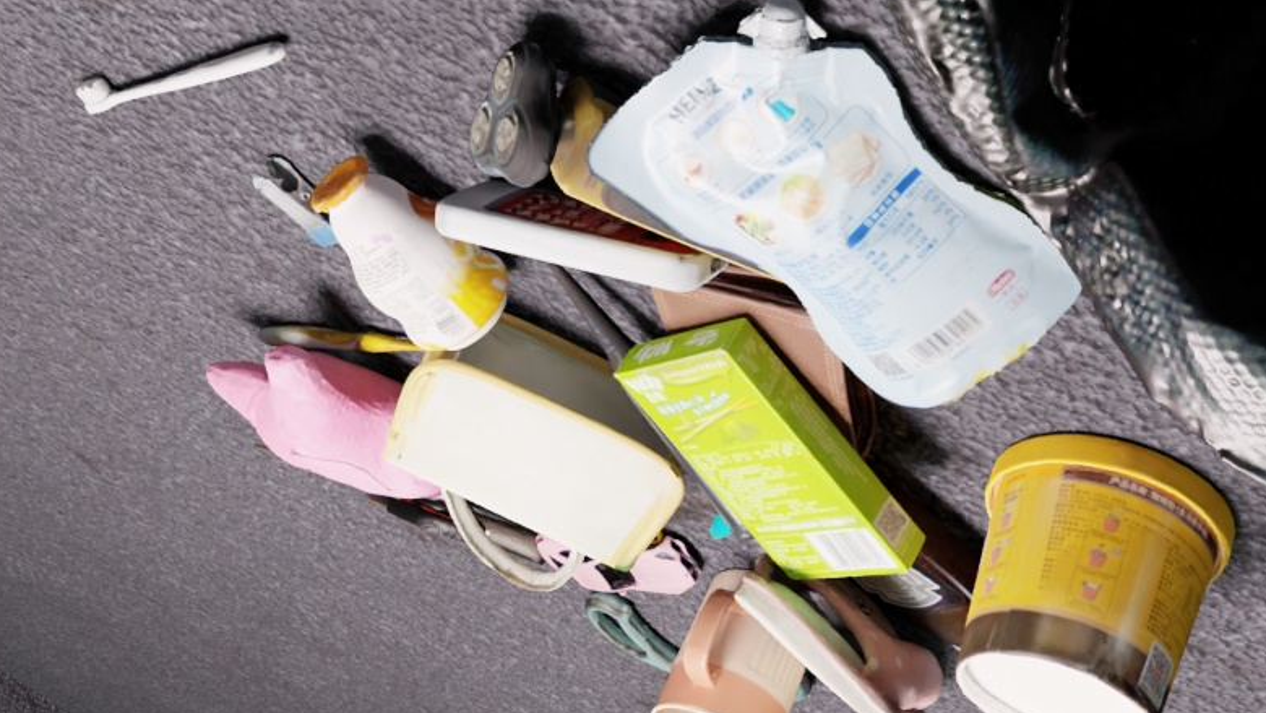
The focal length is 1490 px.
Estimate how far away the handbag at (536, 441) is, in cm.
86.8
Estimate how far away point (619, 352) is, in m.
0.76
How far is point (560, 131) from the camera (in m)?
0.60
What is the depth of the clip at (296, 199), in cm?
81.1
